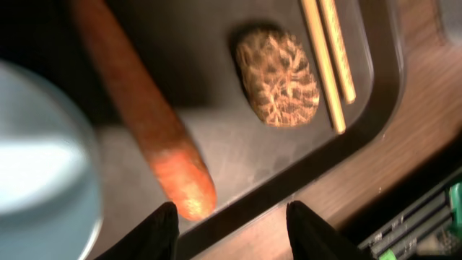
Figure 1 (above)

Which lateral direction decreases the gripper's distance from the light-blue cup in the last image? left
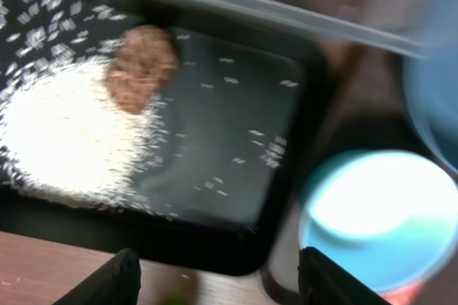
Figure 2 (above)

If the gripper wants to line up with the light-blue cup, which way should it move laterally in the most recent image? right
